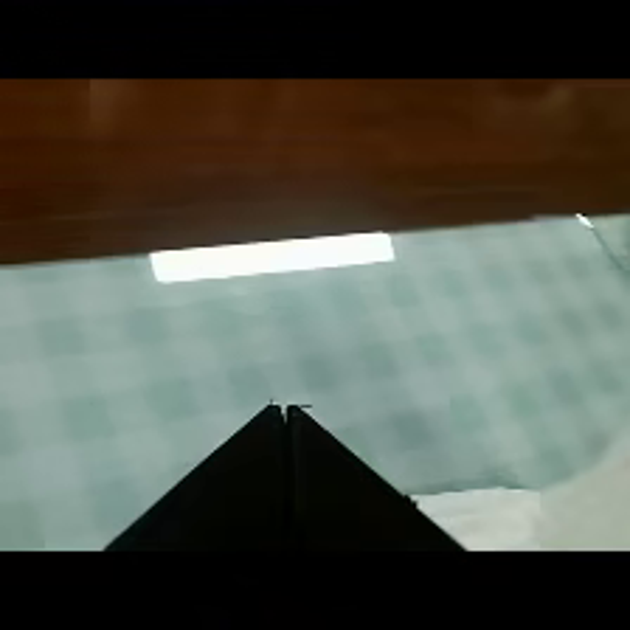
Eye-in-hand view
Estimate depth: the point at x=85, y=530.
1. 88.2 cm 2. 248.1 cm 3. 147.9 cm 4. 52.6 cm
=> 4
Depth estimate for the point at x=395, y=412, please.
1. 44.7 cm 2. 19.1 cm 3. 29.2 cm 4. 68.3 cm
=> 4
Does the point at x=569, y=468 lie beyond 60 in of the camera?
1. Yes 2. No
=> 2
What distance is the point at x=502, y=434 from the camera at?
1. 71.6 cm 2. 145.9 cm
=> 1
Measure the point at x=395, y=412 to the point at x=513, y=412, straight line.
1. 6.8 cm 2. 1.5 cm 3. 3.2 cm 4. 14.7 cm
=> 4
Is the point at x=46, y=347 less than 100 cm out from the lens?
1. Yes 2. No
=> 1
